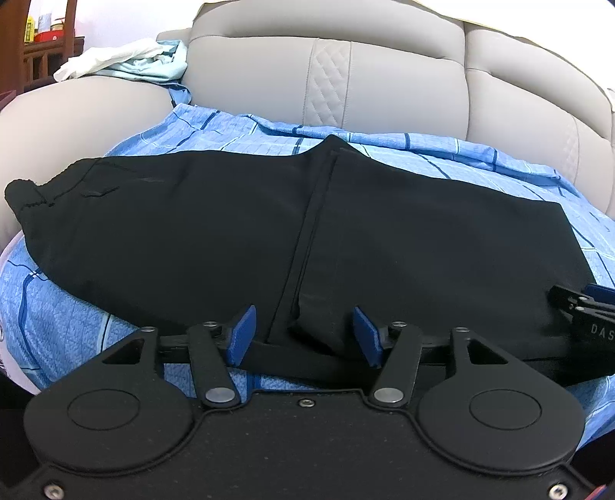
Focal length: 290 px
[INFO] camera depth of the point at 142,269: 0.165 meters
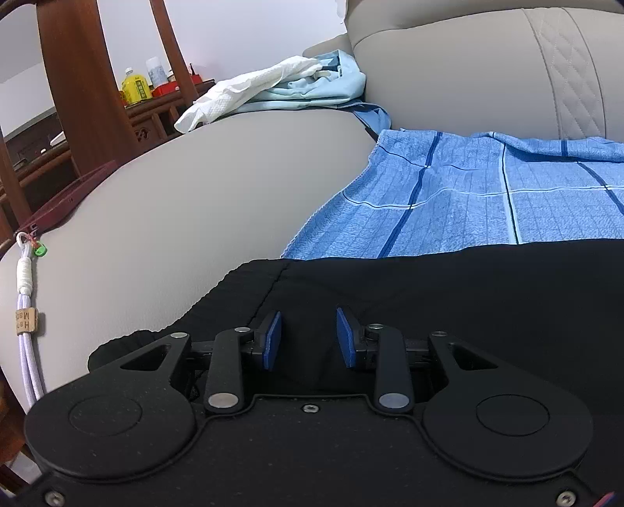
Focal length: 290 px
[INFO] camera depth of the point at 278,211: 0.260 meters
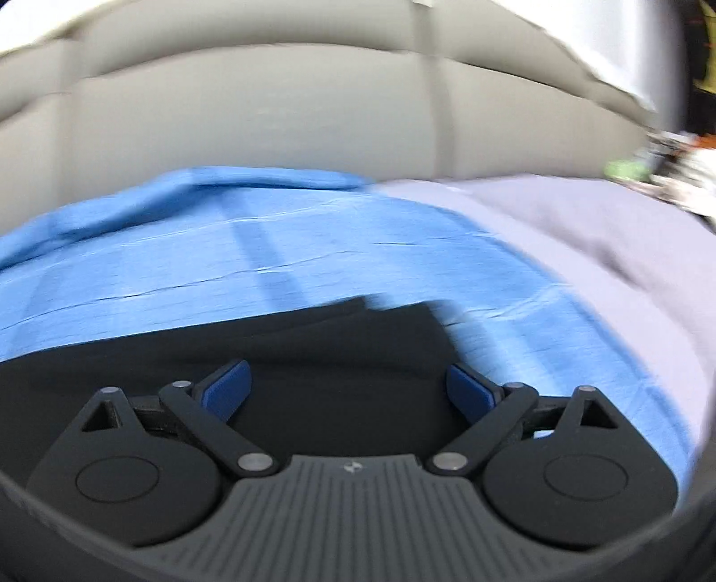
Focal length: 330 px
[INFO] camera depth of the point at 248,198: 0.374 meters
